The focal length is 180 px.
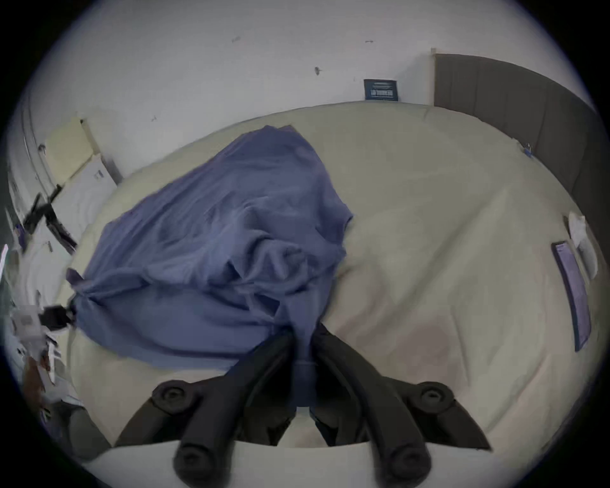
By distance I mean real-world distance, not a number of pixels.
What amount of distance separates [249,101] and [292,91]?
0.222 meters

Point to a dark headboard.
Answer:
(529, 109)

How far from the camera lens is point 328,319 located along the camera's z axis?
11.2 cm

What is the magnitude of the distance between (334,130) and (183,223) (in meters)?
0.340

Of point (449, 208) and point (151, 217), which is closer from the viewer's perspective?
point (449, 208)

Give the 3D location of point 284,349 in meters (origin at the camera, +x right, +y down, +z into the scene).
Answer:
(-0.010, 0.050, 0.076)

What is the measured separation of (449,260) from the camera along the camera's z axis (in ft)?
0.379

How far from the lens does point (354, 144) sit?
267mm

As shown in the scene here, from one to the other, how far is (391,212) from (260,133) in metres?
0.264

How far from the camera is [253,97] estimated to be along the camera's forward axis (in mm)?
677

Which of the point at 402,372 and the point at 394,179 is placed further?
the point at 394,179

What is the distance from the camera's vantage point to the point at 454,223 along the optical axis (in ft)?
0.442

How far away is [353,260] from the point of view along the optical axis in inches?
5.32

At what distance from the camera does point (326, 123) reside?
394 mm

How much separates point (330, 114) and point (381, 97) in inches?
18.76

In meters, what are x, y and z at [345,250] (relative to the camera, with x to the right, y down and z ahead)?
(0.032, 0.005, 0.141)

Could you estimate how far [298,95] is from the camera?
0.680m

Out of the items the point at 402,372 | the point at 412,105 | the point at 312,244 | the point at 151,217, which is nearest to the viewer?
the point at 402,372
